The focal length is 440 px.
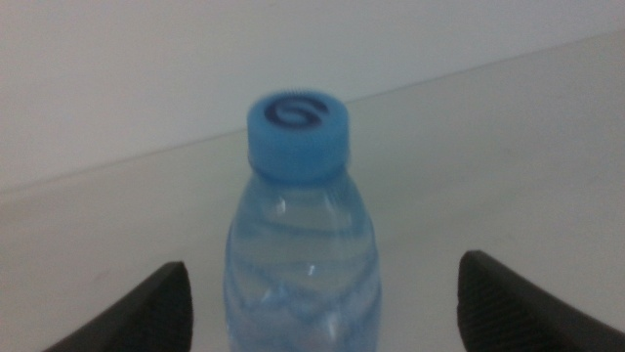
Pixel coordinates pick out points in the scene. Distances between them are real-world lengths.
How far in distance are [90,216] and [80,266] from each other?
53mm

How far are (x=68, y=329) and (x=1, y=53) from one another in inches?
7.67

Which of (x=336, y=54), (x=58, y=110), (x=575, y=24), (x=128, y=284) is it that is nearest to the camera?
(x=128, y=284)

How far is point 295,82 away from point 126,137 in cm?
15.9

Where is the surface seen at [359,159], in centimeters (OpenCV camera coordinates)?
(4.3, -1.5, 40.1)

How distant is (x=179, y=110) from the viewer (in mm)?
386

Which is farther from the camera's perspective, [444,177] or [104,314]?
[444,177]

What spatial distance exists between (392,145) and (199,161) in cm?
18.0

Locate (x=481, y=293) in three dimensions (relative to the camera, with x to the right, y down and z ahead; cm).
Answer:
(4.0, 2.7, 10.4)

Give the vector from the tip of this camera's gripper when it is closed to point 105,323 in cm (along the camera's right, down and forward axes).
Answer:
(-4.3, -0.3, -3.4)

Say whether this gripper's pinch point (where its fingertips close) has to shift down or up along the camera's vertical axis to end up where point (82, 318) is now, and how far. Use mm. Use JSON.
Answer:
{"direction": "down", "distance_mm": 55}

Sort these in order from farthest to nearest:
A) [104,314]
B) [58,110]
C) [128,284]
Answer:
[58,110] > [128,284] > [104,314]

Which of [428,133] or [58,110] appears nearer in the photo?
[58,110]

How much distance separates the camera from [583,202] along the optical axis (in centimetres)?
36.2

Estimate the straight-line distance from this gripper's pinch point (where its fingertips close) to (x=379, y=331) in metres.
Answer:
0.17

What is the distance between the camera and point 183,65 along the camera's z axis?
365 mm

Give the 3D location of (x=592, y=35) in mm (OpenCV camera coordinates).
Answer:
(390, -196, 617)

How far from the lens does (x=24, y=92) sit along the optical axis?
32.6 centimetres

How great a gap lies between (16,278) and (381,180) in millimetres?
278

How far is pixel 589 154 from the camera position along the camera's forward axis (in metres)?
0.41

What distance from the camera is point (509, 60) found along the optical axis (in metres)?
0.57

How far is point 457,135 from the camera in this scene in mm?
438

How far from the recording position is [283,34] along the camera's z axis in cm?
39.1

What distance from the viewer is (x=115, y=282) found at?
293 millimetres

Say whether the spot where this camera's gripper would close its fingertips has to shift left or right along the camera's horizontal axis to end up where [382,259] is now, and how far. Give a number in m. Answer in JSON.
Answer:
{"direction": "right", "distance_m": 0.046}

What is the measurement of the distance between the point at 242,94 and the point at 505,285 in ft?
1.11

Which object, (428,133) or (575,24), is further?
(575,24)
